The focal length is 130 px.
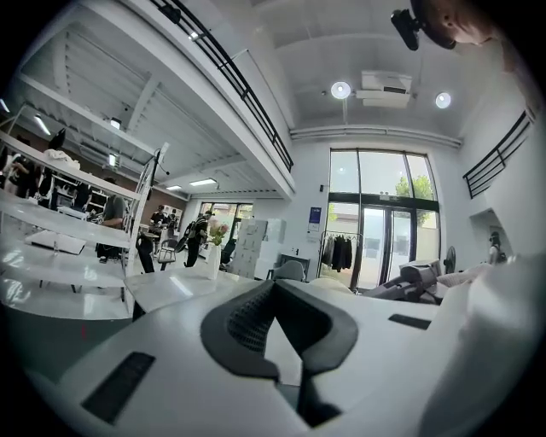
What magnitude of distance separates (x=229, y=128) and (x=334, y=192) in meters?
3.283

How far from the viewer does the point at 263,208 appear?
13.930 ft

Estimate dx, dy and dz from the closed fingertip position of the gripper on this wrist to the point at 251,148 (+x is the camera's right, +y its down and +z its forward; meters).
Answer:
(-0.357, -1.190, 1.843)

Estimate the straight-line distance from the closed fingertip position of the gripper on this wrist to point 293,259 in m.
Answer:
3.357

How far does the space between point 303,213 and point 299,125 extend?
3385mm

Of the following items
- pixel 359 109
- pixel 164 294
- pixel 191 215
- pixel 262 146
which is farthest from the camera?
pixel 191 215

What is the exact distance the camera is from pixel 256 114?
2257mm

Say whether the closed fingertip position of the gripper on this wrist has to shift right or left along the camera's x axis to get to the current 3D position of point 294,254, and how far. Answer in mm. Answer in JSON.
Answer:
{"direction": "right", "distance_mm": 602}

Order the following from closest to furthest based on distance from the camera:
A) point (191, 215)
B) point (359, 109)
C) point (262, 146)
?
point (262, 146) < point (359, 109) < point (191, 215)

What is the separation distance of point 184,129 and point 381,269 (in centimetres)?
546.8

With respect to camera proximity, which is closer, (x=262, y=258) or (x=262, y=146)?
(x=262, y=146)

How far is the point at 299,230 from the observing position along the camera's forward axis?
3574mm

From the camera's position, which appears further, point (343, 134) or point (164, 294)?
point (343, 134)

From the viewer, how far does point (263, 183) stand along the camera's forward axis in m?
3.739

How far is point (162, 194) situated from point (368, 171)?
25.938 ft

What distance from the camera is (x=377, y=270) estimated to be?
2742 mm

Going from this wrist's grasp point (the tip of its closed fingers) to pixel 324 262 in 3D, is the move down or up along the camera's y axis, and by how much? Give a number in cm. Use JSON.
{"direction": "down", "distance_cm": 105.1}

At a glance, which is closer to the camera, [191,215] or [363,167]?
[363,167]

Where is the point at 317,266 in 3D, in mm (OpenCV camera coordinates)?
(1175, 1263, 3142)

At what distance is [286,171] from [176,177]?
11.966ft

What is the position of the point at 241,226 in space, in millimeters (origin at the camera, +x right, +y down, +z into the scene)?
(-967, 257, 3887)

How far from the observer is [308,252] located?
10.902ft

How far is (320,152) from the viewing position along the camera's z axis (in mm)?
3925

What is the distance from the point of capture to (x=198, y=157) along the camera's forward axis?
9.033 feet

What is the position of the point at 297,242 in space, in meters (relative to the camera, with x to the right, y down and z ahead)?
(0.686, 0.684, 3.508)

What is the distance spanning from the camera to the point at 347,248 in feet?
8.934

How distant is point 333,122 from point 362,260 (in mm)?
4578
